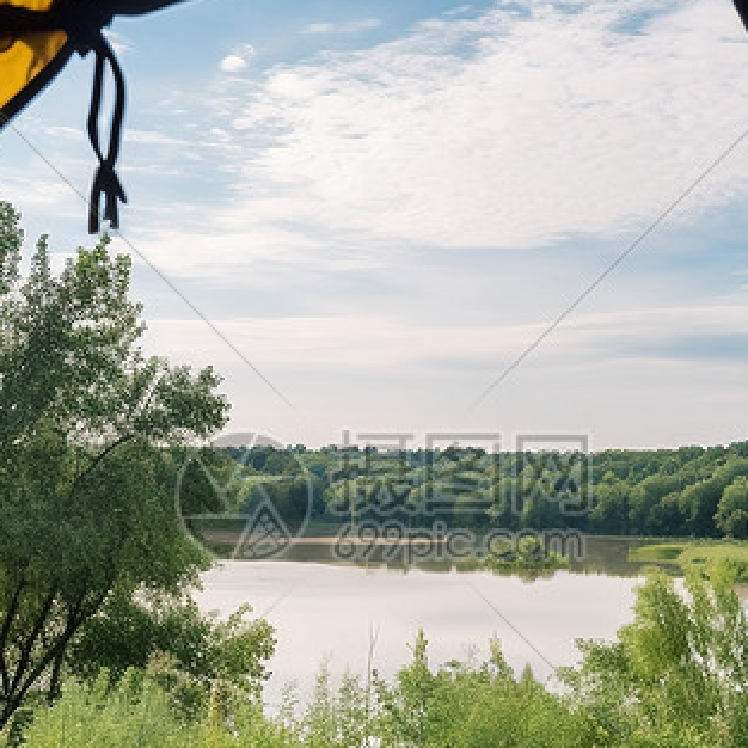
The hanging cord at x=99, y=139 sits 120 cm from the camera.
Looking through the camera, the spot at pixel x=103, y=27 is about 119 cm away.
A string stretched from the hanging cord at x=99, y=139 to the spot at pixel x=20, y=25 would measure 12 cm.
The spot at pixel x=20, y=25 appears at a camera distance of 118 cm.
